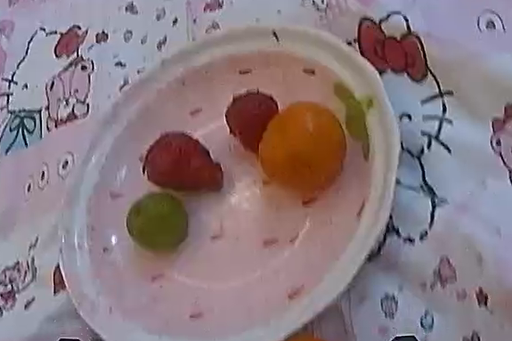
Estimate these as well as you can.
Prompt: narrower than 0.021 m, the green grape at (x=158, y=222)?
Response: no

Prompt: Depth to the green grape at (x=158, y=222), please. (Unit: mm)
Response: About 291 mm.

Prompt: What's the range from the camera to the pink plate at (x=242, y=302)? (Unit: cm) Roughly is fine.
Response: It's roughly 27 cm from the lens.

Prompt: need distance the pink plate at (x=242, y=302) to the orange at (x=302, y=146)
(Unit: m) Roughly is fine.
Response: It comes to 0.08 m.

